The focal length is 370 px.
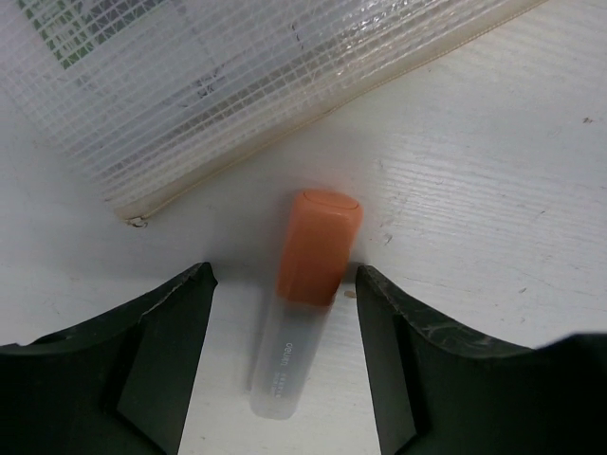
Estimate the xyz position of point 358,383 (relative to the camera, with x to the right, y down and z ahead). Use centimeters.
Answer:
(3.1, 7.5, 18.2)

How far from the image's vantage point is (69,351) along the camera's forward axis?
6.2 cm

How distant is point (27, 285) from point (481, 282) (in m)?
0.19

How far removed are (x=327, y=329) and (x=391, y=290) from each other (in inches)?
2.38

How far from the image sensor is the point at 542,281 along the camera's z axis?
0.15 m

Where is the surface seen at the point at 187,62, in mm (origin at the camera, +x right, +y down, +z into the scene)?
(-33, -51, 111)

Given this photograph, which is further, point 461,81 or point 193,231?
point 193,231

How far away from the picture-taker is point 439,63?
0.11 meters

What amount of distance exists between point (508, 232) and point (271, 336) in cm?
10.2

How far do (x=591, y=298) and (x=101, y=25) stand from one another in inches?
8.11

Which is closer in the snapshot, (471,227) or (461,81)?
(461,81)

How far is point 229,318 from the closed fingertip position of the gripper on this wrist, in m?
0.03

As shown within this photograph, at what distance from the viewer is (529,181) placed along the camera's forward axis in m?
0.13

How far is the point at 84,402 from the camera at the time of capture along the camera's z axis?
0.209 ft

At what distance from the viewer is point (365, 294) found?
13.1cm

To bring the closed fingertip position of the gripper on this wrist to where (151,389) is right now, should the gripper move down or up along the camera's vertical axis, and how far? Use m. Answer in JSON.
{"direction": "down", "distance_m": 0.022}

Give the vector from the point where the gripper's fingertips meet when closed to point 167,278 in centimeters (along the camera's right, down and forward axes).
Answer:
(-4.8, 0.3, 0.3)

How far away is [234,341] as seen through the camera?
0.556 feet

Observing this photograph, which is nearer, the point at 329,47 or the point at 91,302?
the point at 329,47

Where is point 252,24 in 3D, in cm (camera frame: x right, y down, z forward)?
(-1.3, -5.9, 10.6)

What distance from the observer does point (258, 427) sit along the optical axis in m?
0.20

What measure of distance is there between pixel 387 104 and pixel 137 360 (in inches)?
3.99

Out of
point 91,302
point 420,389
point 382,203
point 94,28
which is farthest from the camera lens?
point 91,302

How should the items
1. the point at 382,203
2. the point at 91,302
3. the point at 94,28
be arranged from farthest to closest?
the point at 91,302 → the point at 382,203 → the point at 94,28

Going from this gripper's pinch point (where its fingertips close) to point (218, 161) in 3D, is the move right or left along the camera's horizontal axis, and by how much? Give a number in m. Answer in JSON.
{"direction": "left", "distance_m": 0.021}

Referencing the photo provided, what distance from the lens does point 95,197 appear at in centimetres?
13.5

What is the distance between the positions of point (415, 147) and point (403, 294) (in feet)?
0.16
